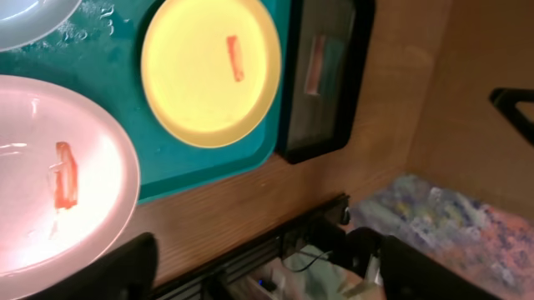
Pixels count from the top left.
Tell me whether the turquoise tray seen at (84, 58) is left or right of the end effector. -> left
Find how much the turquoise tray is above or below the end effector axis, per the wrist camera. -> 1.6 inches up
Relative to my fingertips, how far to the side is the white plate seen at (54, 240)? -> 8.0 inches left
